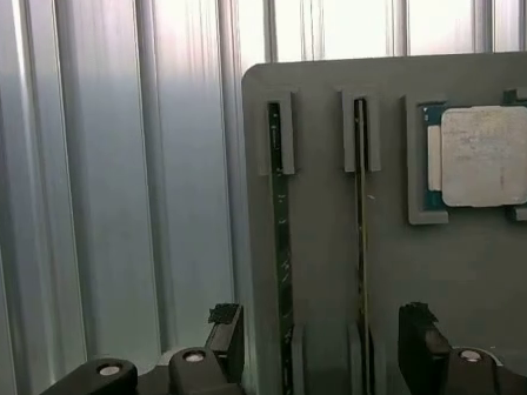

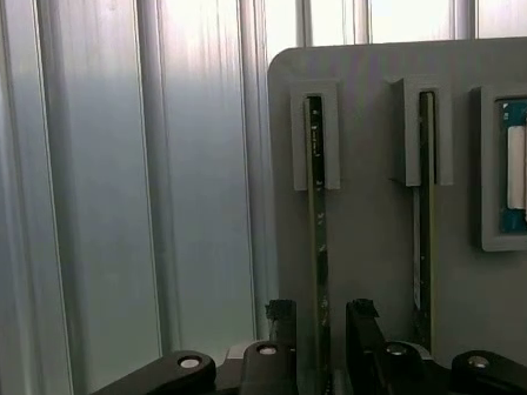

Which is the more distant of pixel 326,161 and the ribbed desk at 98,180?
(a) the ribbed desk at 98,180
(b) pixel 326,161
(a) the ribbed desk at 98,180
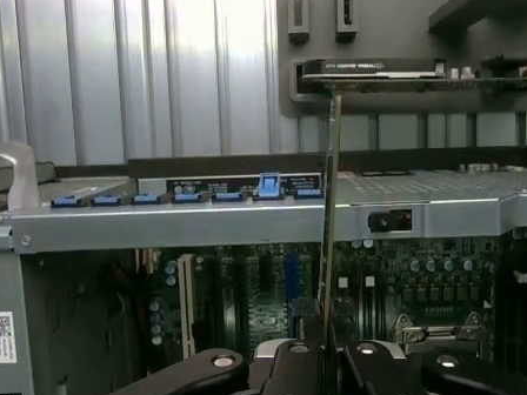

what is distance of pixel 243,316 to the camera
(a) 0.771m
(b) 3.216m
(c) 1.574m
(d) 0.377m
(d) 0.377m
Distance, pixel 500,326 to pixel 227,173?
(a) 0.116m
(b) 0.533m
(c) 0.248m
(c) 0.248m
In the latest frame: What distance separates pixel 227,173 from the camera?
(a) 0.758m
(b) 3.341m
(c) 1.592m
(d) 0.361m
(d) 0.361m
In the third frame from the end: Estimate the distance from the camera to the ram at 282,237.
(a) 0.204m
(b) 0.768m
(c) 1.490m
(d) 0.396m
(a) 0.204m
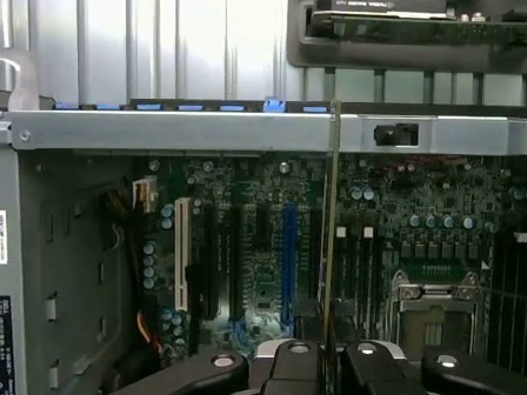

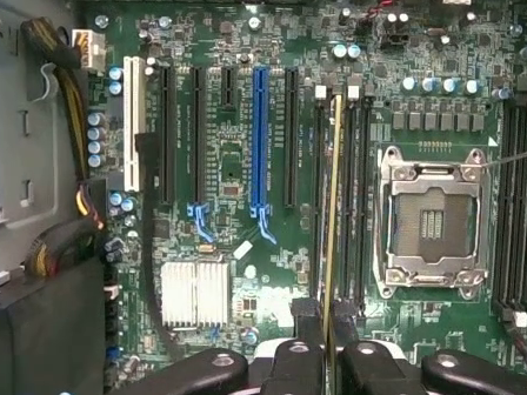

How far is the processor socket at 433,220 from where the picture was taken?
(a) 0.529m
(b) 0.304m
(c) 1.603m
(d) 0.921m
(b) 0.304m
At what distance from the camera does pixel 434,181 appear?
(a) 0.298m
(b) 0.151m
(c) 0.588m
(a) 0.298m
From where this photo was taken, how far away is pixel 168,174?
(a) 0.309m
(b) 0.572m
(a) 0.309m
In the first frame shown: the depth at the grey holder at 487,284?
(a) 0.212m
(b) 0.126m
(a) 0.212m
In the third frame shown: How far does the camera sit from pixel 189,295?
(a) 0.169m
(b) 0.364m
(b) 0.364m
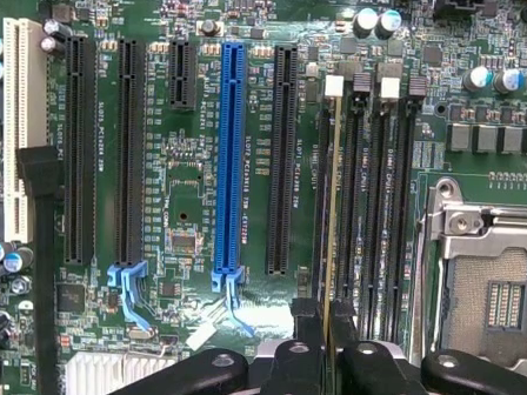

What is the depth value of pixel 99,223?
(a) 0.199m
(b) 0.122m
(a) 0.199m
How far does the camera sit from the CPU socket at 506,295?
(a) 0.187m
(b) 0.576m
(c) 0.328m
(a) 0.187m
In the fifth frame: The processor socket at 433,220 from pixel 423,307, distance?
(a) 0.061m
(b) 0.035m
(a) 0.061m
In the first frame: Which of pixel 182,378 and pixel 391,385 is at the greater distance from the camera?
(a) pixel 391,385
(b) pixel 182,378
(a) pixel 391,385
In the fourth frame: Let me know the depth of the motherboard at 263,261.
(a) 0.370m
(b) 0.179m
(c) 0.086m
(a) 0.370m
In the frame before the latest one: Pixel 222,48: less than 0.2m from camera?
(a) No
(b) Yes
(a) No
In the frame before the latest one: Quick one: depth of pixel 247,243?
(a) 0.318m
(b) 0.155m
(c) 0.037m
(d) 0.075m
(a) 0.318m
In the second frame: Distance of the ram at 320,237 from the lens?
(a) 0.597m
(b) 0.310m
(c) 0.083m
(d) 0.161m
(d) 0.161m
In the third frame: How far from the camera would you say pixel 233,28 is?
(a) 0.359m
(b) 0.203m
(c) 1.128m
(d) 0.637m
(a) 0.359m
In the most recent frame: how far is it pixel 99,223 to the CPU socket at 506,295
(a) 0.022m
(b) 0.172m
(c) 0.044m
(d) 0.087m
(b) 0.172m
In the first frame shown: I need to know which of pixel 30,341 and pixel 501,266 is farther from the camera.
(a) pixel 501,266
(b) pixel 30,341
(b) pixel 30,341
